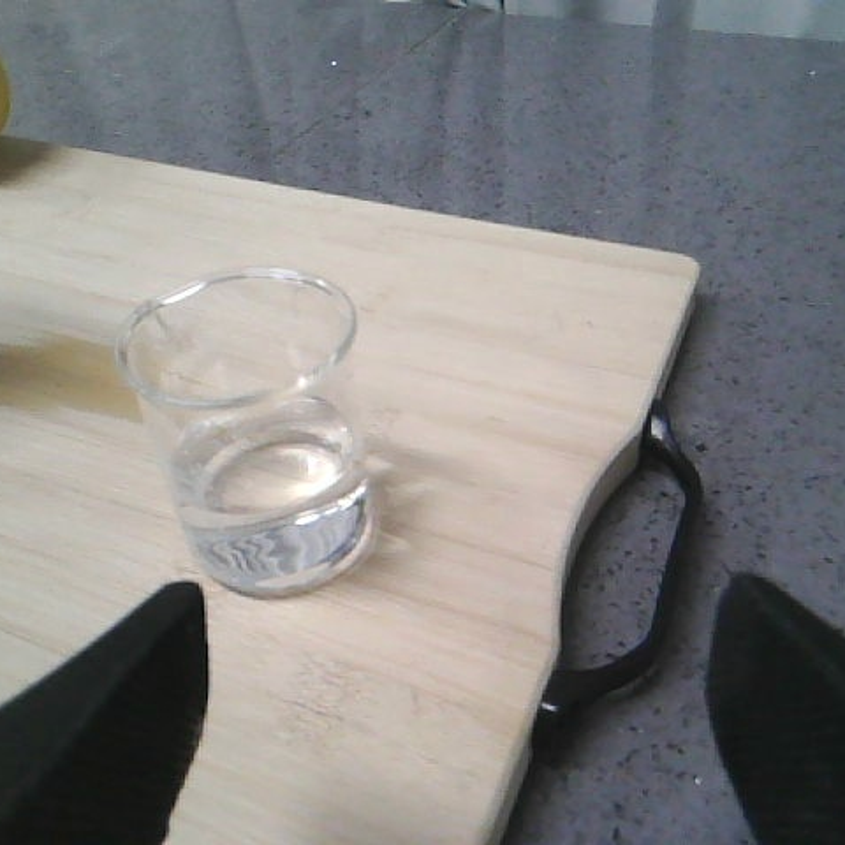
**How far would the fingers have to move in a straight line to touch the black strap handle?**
Around 74 mm.

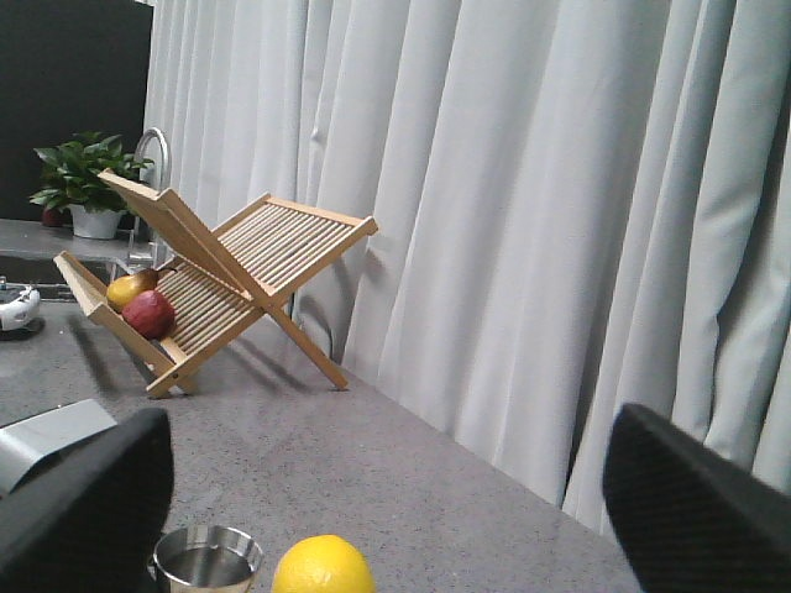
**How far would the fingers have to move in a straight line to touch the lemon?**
Around 301 mm.

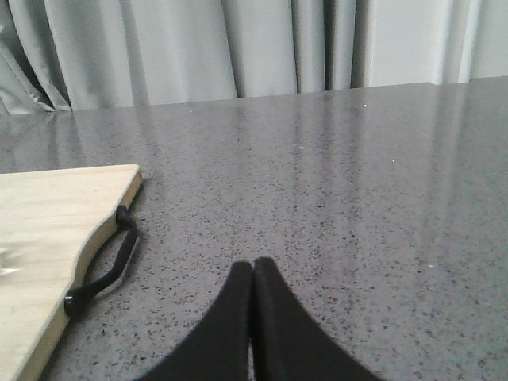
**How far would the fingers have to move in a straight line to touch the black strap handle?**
Around 148 mm.

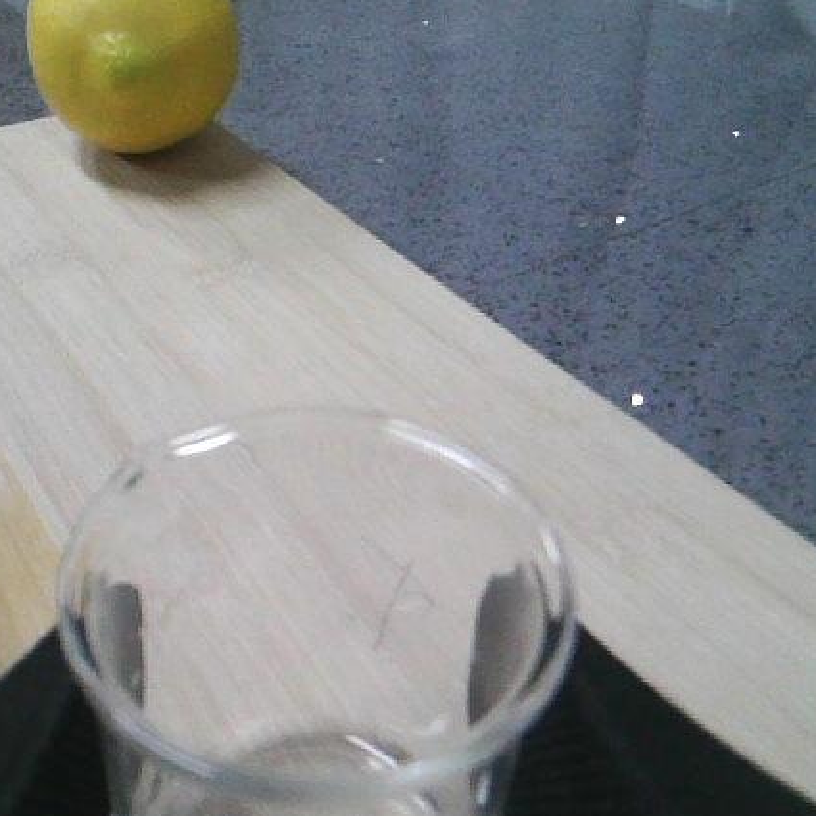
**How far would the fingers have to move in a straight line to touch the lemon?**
Around 206 mm.

